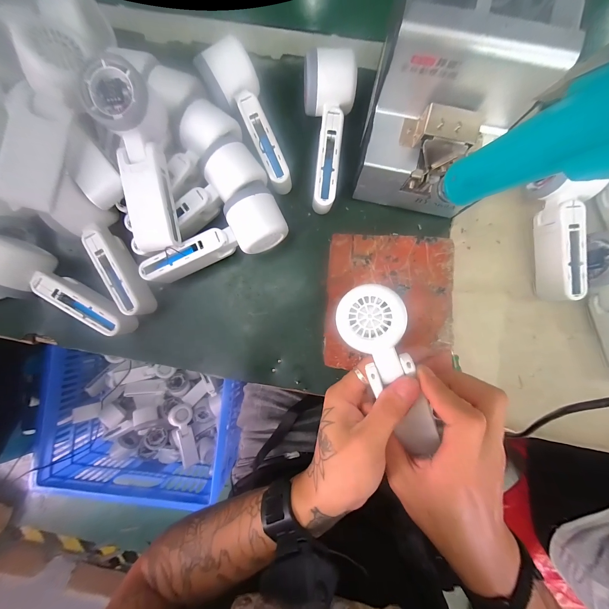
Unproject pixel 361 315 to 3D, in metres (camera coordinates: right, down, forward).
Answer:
(0.047, 0.009, 0.218)

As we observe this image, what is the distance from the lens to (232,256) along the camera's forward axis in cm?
32.4

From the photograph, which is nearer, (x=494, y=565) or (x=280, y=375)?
(x=494, y=565)

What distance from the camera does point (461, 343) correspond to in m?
0.311

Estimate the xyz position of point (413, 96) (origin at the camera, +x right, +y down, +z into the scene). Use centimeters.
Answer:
(9.7, -18.6, 23.3)

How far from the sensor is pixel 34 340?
1.063 ft

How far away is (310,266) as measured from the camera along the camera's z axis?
0.326m

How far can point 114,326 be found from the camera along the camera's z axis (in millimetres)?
286

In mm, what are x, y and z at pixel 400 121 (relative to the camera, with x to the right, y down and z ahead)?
(88, -169, 241)

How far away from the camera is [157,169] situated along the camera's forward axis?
25.9 cm

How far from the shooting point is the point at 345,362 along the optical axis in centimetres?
27.6

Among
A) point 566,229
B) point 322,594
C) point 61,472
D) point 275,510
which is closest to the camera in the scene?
point 322,594

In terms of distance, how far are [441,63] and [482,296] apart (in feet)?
0.765

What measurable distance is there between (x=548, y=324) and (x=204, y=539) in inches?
17.38

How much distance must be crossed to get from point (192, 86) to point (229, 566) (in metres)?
0.494

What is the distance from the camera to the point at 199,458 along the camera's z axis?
72.1 cm

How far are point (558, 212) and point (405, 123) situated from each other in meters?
0.188

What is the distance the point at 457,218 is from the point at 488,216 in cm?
3.8

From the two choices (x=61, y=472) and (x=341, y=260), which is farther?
(x=61, y=472)

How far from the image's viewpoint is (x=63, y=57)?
0.774ft

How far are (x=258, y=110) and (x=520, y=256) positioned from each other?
13.56 inches

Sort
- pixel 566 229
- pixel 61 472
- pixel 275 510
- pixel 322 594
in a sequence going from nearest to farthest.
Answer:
pixel 322 594 < pixel 275 510 < pixel 566 229 < pixel 61 472

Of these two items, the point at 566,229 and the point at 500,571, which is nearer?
the point at 500,571
